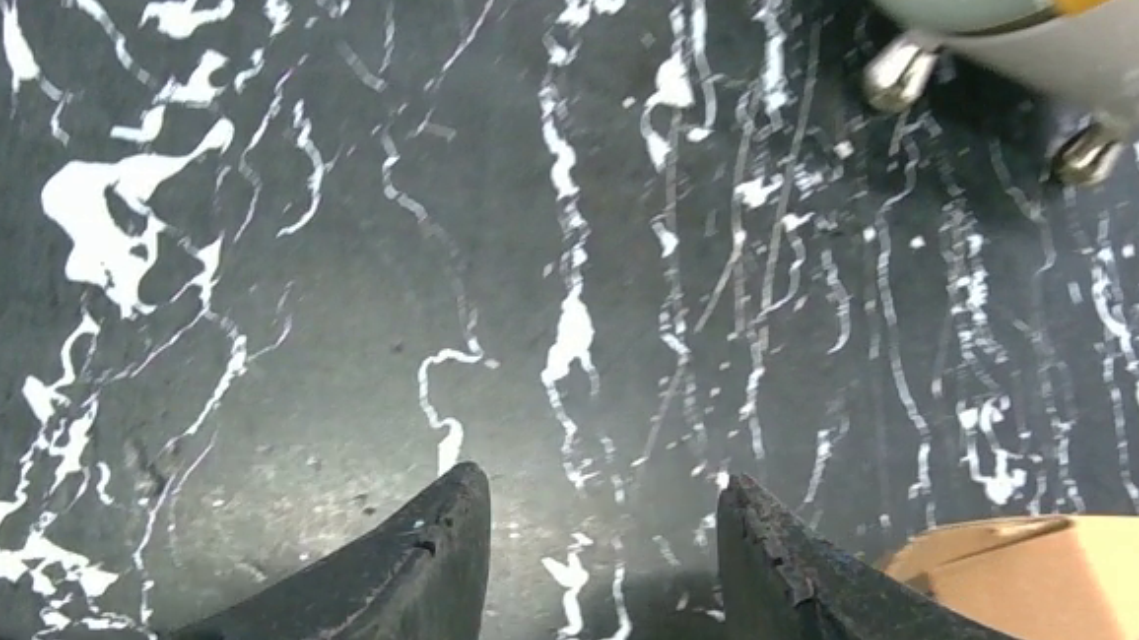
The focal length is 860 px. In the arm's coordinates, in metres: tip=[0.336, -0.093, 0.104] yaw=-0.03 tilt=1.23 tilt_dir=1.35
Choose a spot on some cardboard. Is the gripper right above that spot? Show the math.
Cardboard: at (1084, 585)
Going straight down, the gripper lands at: (437, 545)
Gap right in the image ≈ 0.138 m
Gap up in the image ≈ -0.011 m
Image right, in the arm's axes = (cos(yaw), sin(yaw)) = (cos(-0.03), sin(-0.03)) = (1.000, -0.030)
Image up, in the arm's axes = (-sin(yaw), cos(yaw)) = (0.030, 1.000)
Move = gap right × image right + gap up × image up = 0.138 × (1.000, -0.030) + (-0.011) × (0.030, 1.000) = (0.138, -0.015) m
New position = tip + move = (0.336, -0.093) + (0.138, -0.015) = (0.474, -0.108) m
Distance to move = √(0.138² + (-0.015)²) = 0.139 m
Lined up (within 0.02 m)? 0.139 ≥ 0.02, so no
